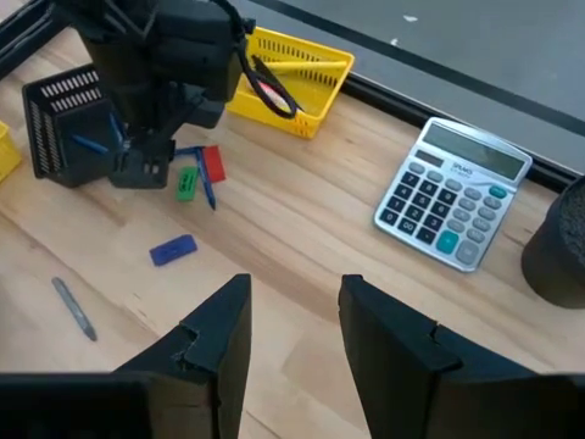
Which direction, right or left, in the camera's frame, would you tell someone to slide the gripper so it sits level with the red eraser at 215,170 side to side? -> left
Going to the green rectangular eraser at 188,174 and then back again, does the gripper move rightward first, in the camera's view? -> no
